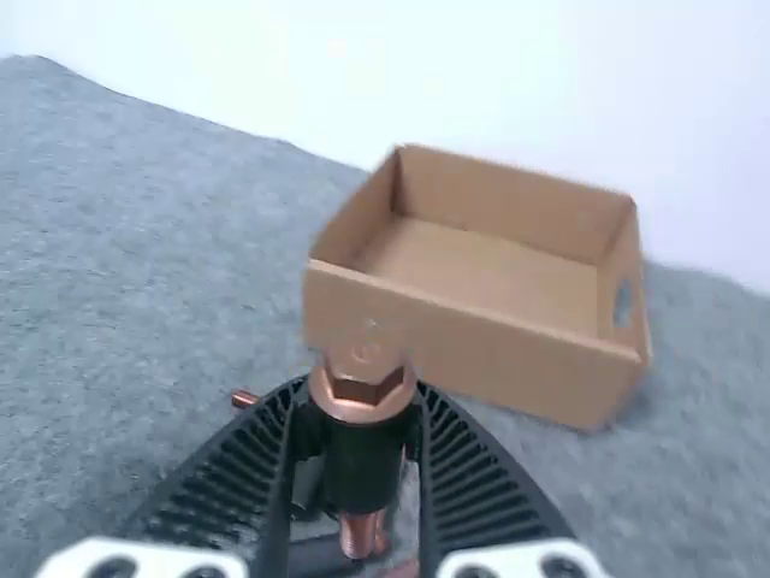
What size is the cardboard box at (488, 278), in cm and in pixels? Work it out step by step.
True size ≈ 19.8 cm
Edge pixels: (322, 231), (647, 324)
Size in pixels = √((647 − 322)² + (324 − 231)²) = 338 px
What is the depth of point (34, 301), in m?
0.352
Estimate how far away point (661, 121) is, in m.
0.416
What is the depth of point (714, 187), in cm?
42.6
